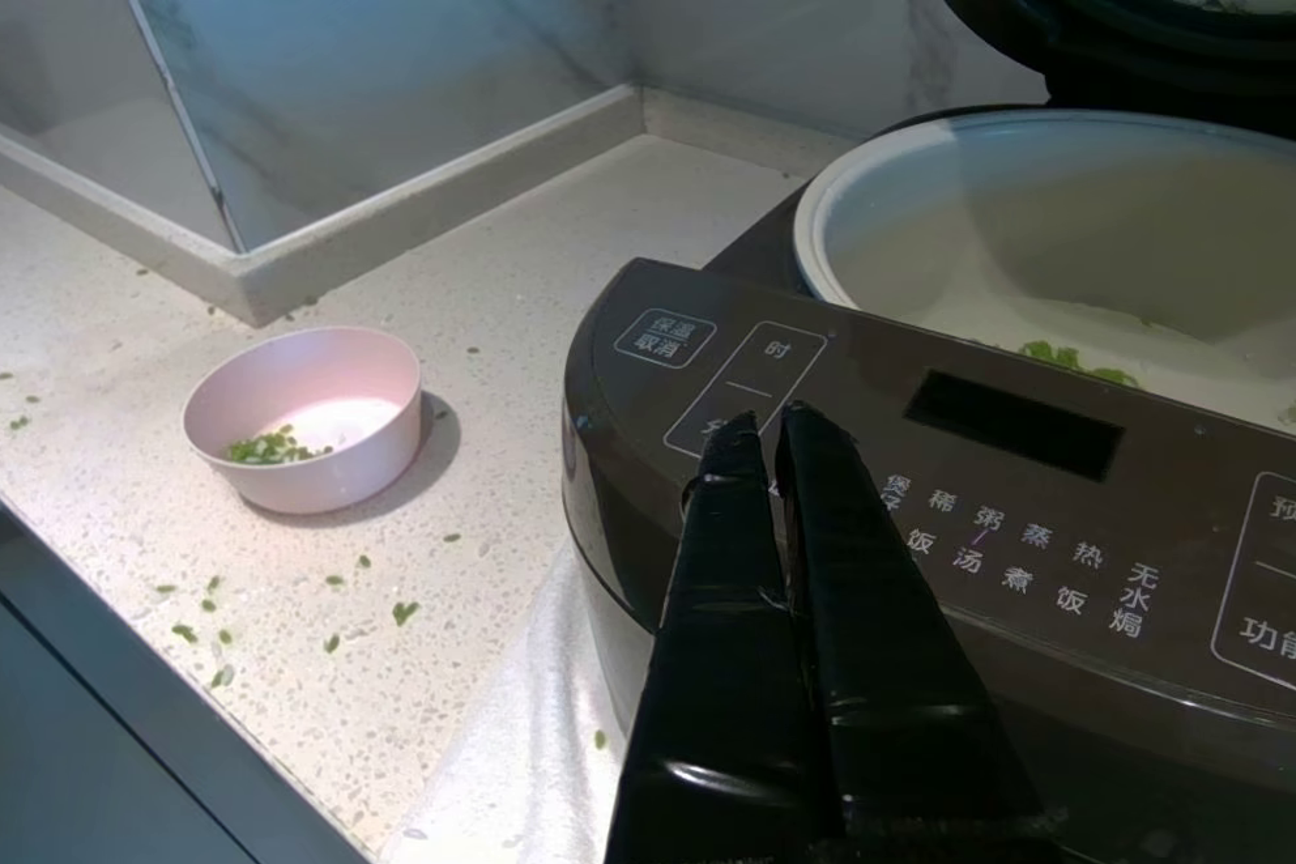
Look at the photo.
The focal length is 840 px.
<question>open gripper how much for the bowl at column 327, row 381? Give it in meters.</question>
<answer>It measures about 0.119 meters.</answer>
